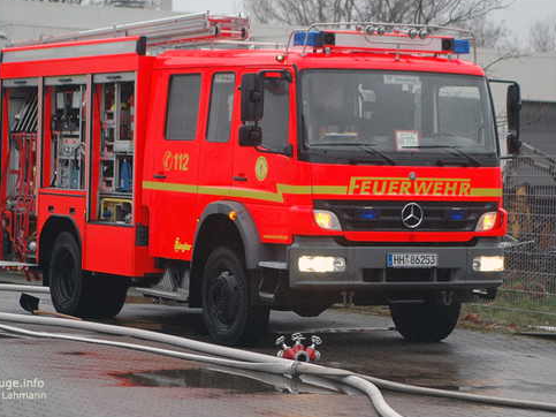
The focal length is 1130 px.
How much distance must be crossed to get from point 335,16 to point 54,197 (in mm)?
29161

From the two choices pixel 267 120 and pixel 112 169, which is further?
pixel 112 169

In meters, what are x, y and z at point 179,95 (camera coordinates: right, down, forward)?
(-1.00, -1.14, 11.37)

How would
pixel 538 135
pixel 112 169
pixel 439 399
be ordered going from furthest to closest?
1. pixel 538 135
2. pixel 112 169
3. pixel 439 399

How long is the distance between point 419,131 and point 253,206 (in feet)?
5.42

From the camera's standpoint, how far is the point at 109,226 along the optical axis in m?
12.2

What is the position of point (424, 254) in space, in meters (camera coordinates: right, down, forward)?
(1.32, 0.41, 10.29)

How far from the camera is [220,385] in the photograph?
8.52 meters

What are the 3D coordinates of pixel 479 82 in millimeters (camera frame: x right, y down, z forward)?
(1915, -1198, 10785)

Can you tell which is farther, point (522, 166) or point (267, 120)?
point (522, 166)

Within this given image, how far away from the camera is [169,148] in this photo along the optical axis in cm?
1142

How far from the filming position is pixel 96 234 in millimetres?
12347

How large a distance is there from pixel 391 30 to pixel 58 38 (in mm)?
4443

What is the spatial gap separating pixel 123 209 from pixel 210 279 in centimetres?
173

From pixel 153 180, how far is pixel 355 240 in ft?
8.47

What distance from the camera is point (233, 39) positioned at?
38.6 feet

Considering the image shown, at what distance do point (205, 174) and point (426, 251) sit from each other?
2.26 meters

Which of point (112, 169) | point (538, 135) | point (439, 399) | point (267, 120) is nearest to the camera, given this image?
point (439, 399)

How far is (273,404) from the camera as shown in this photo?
7.77m

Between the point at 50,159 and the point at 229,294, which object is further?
the point at 50,159

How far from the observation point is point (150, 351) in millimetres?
9822

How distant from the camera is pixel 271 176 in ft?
33.1

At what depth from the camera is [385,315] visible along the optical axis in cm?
1405
